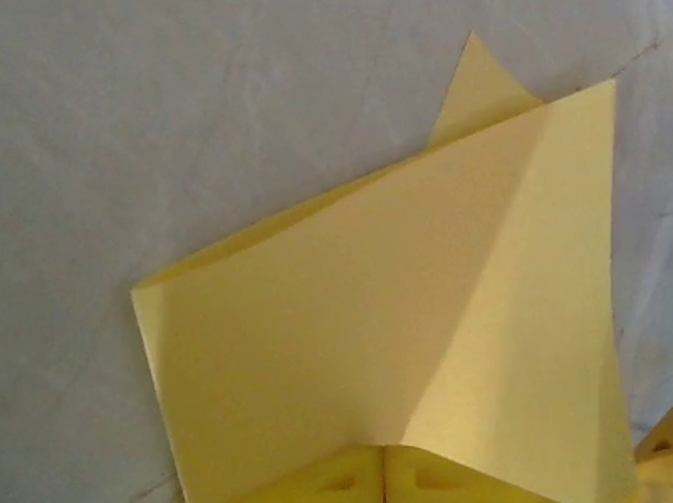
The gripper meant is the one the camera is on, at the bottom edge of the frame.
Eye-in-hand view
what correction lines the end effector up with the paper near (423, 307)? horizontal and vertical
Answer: right by 0.6 centimeters, up by 2.1 centimeters
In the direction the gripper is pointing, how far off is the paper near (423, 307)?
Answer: around 1.2 centimeters
